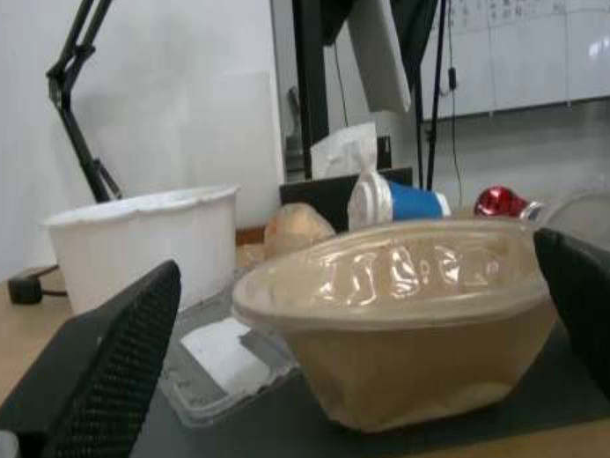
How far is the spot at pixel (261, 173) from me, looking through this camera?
79.5 cm or so.
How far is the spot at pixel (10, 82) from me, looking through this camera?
78.1 cm or so.
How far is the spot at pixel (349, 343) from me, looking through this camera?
19.9 cm or so.
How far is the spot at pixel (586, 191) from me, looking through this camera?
26.6 cm or so.
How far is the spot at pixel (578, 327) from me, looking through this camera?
10.3 cm or so.
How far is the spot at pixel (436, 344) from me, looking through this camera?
20.1 cm or so.
